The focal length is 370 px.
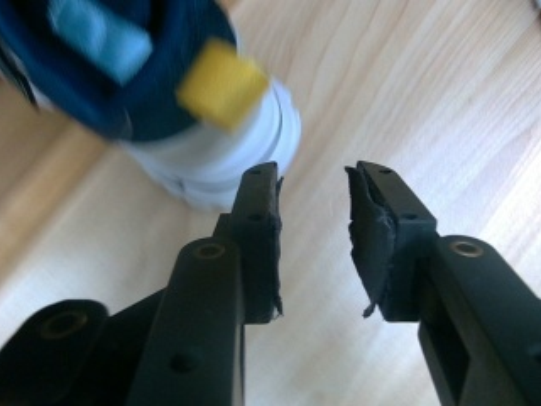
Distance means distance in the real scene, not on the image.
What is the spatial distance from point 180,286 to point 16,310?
0.198 m

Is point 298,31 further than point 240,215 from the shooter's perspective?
Yes

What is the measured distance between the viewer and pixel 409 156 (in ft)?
0.678

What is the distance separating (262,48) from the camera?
0.217 meters

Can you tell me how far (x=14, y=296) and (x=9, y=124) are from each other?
98mm

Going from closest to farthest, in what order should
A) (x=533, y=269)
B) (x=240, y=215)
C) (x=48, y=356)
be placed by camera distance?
1. (x=48, y=356)
2. (x=240, y=215)
3. (x=533, y=269)

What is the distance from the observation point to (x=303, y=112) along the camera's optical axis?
0.212 m

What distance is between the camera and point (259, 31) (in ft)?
0.714

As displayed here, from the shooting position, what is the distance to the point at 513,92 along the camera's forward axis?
0.675 feet

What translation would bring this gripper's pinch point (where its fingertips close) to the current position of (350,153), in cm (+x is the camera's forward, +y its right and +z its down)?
(10.2, 3.5, -2.4)

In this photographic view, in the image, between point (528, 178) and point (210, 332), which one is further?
point (528, 178)

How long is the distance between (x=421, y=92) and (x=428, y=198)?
6.3 centimetres

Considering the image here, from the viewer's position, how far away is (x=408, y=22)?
0.213m

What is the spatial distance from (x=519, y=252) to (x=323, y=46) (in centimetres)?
16.4

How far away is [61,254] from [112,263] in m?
0.029

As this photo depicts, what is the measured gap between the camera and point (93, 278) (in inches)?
8.34

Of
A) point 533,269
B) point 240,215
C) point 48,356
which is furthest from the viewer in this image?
point 533,269

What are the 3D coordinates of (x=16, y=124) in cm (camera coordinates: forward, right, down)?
(21.8, -14.5, -4.5)

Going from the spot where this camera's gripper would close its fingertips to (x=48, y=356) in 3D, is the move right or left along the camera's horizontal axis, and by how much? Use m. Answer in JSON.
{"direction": "left", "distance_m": 0.044}

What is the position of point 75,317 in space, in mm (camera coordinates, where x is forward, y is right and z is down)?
(63, -33, 19)

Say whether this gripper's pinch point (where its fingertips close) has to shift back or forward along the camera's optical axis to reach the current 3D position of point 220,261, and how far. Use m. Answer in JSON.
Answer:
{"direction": "back", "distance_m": 0.033}

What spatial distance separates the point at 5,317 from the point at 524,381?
0.250 metres

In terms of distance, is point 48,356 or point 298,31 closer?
point 48,356

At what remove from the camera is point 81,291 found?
212 millimetres

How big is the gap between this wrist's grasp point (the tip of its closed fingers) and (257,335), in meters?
0.125

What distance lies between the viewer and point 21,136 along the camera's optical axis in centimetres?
21.7

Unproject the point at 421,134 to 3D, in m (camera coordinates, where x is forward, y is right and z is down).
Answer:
(0.207, 0.088, -0.040)
